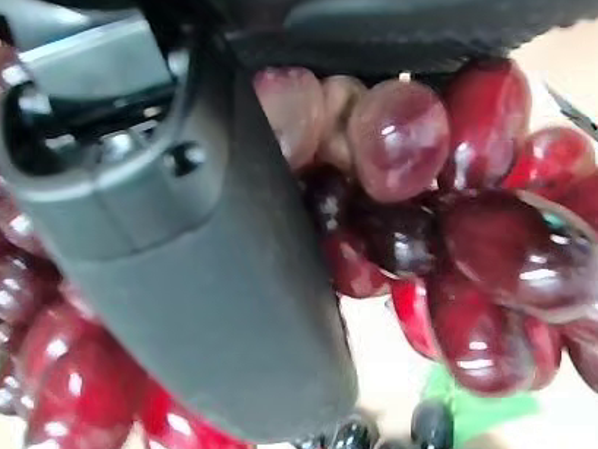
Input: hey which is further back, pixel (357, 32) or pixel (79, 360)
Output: pixel (79, 360)
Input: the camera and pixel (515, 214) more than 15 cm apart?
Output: Nope.
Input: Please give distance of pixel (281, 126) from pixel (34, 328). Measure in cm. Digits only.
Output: 6.3
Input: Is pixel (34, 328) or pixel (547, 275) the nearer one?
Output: pixel (547, 275)
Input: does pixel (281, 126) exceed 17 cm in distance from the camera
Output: Nope.
